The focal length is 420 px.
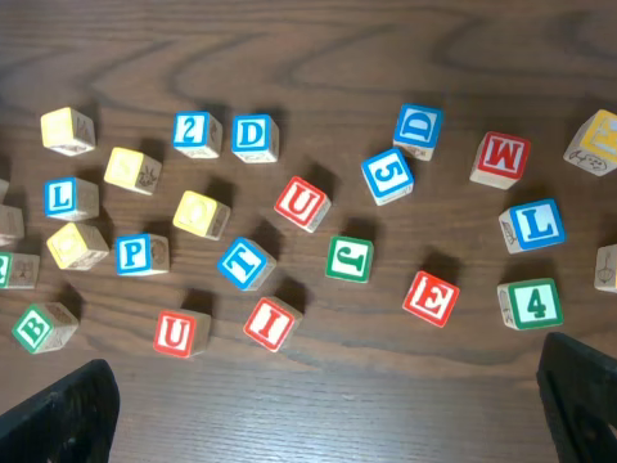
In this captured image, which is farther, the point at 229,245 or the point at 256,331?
the point at 229,245

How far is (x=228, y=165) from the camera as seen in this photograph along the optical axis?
361 mm

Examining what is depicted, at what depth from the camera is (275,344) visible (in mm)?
302

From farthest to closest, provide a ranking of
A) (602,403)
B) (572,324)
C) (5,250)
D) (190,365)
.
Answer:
1. (5,250)
2. (190,365)
3. (572,324)
4. (602,403)

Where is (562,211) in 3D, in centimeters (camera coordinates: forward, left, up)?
(30.4, -18.8, 1.5)

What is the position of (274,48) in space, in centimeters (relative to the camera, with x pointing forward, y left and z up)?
(36.8, 3.0, 16.3)

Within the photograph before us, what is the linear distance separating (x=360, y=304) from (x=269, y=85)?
0.20 meters

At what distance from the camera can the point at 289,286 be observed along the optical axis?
33.6 centimetres

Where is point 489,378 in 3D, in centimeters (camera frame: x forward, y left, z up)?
(29.9, -13.1, -10.6)

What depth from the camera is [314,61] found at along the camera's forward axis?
0.36m

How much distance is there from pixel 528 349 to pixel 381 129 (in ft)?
0.66

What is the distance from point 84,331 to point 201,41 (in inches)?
11.06

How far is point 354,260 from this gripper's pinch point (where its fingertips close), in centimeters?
20.7

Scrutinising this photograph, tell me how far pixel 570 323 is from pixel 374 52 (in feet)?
0.85

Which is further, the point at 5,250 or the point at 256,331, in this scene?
the point at 5,250

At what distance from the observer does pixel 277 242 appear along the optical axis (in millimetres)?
343

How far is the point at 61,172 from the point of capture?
39.4 centimetres

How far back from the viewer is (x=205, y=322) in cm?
33.5

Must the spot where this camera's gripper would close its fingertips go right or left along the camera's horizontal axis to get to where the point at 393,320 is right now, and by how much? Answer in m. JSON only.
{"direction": "right", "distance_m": 0.064}

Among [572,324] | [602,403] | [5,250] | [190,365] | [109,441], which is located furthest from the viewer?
[5,250]

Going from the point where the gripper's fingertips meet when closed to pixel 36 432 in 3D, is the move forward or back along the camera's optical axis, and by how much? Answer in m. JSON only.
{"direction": "back", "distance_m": 0.024}

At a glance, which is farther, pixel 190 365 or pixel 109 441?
pixel 190 365

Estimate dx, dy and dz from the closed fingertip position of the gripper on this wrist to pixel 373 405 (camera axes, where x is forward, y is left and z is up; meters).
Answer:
(0.217, -0.048, -0.096)

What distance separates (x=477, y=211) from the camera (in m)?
0.32

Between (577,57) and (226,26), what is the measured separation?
0.29 m

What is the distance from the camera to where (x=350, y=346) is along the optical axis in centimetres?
32.1

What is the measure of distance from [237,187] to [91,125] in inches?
6.25
